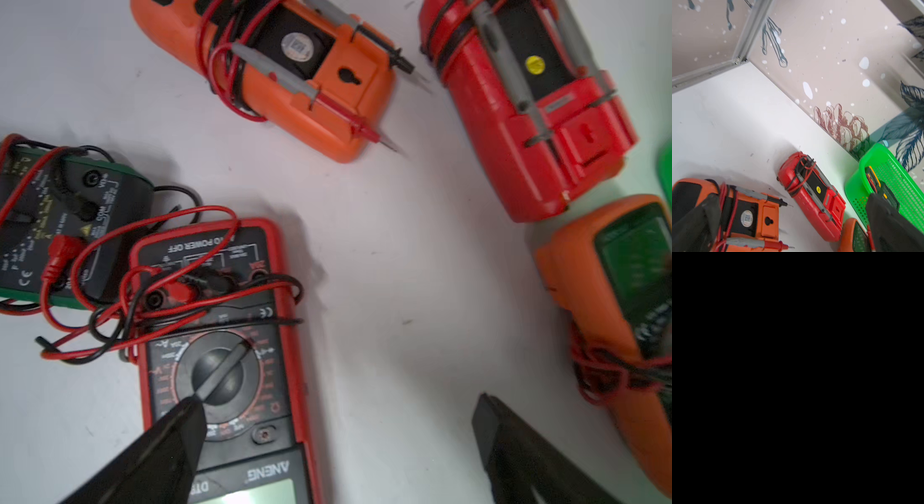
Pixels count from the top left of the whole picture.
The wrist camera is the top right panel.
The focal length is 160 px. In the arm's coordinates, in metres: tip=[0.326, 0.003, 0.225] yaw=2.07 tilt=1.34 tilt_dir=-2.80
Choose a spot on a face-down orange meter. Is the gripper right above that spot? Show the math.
Face-down orange meter: pixel (769, 220)
Where the gripper would land: (705, 250)
Error right in the image ≈ 0.076 m
Error up in the image ≈ 0.038 m
Image right, in the arm's axes = (cos(yaw), sin(yaw)) = (cos(2.07), sin(2.07)) = (-0.479, 0.878)
Image up, in the arm's axes = (-sin(yaw), cos(yaw)) = (-0.878, -0.479)
Move = error right × image right + error up × image up = 0.076 × (-0.479, 0.878) + 0.038 × (-0.878, -0.479) = (-0.070, 0.049) m
Goal = tip + move = (0.326, 0.003) + (-0.070, 0.049) = (0.256, 0.052) m
Distance to move = √((-0.070)² + 0.049²) = 0.085 m
Lined up (within 0.02 m)? 0.085 ≥ 0.02, so no
